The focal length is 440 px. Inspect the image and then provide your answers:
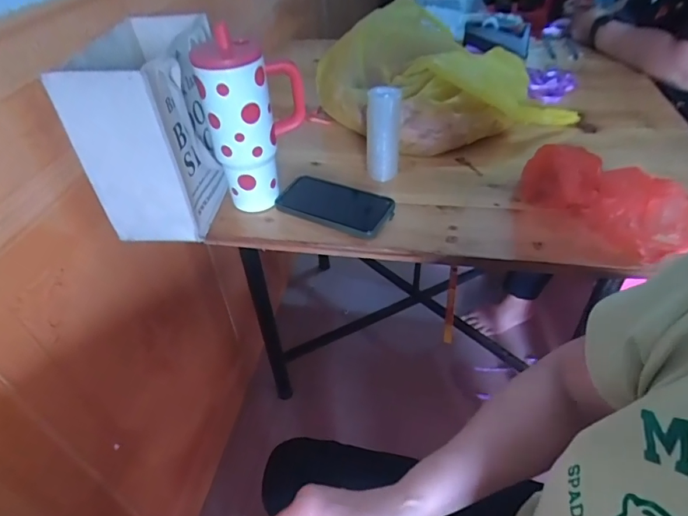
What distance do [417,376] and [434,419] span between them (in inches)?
5.39

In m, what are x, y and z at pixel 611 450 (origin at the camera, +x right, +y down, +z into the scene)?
(0.155, 0.112, 0.260)

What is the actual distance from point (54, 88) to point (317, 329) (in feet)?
4.119

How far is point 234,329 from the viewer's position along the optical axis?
114.5cm

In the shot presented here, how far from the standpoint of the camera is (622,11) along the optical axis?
3.526ft

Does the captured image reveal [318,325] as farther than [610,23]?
Yes

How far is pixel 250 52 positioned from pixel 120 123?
0.183 metres

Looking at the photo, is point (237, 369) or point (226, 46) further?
point (237, 369)

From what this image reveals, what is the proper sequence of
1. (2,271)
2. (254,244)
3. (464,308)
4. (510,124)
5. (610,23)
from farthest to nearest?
(464,308) → (610,23) → (510,124) → (254,244) → (2,271)

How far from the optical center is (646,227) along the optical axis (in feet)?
1.704

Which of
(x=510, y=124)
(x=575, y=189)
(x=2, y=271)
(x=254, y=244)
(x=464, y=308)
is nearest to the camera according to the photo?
(x=2, y=271)

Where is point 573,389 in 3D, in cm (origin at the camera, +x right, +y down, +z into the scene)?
(20.2, 11.6, 39.4)

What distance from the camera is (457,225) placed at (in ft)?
1.959

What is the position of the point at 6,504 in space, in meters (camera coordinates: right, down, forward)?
(-0.386, 0.282, 0.500)

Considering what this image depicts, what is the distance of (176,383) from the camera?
84.0cm

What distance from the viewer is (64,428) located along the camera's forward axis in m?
0.573

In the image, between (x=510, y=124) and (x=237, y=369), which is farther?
(x=237, y=369)

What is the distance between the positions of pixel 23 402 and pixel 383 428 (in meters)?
1.085

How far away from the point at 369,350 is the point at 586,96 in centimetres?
91.5

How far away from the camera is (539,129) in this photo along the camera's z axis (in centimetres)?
78.5

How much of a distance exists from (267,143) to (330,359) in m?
0.975

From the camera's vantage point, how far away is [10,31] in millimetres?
466

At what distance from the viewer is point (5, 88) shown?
0.461m
